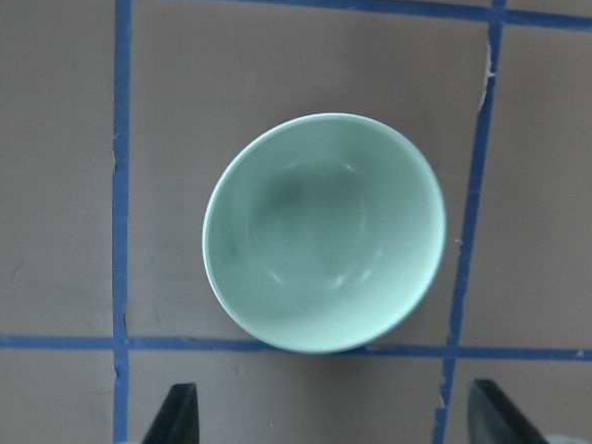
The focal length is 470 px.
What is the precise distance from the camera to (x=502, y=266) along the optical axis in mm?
343

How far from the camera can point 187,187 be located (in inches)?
12.52

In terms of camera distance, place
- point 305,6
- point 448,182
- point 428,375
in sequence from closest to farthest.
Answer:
point 305,6
point 448,182
point 428,375

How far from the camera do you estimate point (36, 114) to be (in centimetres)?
30.3

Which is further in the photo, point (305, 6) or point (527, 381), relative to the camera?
point (527, 381)

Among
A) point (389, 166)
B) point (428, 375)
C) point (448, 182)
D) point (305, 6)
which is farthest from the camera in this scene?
point (428, 375)

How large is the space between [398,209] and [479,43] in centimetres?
12.7

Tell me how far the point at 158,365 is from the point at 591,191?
0.333 m

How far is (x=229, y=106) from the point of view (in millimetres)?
311

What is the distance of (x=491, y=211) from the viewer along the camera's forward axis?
33.6cm

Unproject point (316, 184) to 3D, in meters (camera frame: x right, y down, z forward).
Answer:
(0.013, -0.024, 0.308)

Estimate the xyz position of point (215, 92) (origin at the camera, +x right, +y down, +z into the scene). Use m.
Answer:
(-0.053, -0.085, 0.309)

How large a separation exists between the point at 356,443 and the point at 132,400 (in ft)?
0.556

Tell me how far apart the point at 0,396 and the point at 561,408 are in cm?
41.9

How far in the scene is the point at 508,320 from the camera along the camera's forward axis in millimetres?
351

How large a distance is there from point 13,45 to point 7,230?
0.391 ft

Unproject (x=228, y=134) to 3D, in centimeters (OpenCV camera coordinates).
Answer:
(-4.5, -5.8, 31.4)

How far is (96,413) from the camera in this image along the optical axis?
34.0 cm

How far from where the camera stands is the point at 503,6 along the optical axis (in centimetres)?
31.3

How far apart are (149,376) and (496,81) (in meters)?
0.317

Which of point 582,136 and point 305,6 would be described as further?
point 582,136

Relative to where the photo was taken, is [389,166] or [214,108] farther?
[214,108]

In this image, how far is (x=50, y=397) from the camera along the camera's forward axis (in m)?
0.335
